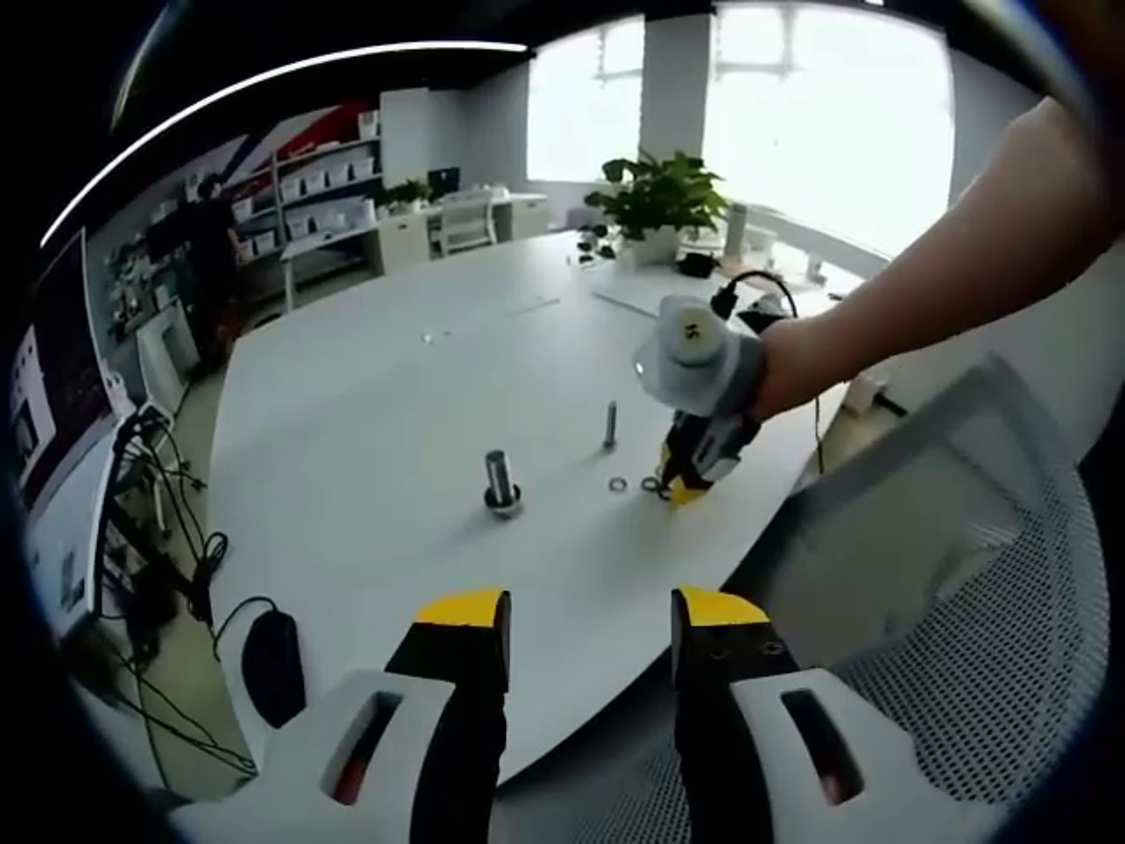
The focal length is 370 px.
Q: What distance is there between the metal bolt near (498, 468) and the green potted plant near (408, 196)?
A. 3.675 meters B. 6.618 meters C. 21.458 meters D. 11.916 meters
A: A
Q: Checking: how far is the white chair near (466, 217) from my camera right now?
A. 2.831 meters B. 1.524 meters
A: A
